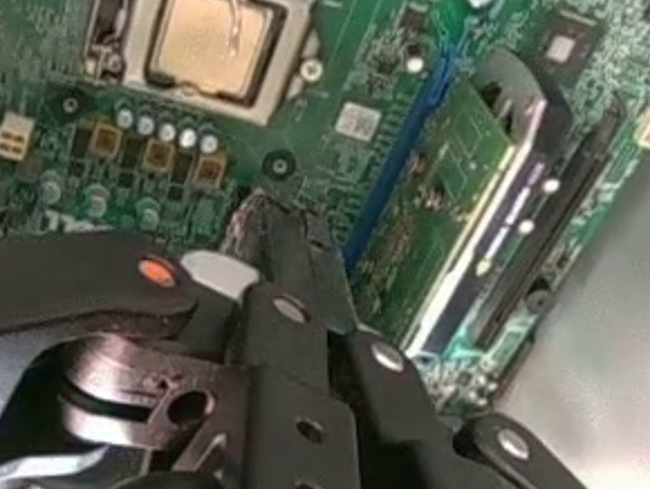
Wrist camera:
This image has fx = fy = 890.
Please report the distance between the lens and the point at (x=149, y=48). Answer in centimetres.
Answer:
28.3 cm.
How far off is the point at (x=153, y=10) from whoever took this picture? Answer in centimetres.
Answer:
It's roughly 27.7 cm from the lens.
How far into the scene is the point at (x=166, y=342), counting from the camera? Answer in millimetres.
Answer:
That's 112 mm.
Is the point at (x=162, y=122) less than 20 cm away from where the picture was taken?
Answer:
no
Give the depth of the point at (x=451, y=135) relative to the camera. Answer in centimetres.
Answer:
Somewhere near 27.5 cm.
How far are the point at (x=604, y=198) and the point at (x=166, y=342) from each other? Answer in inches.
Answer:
It comes to 10.0 in.
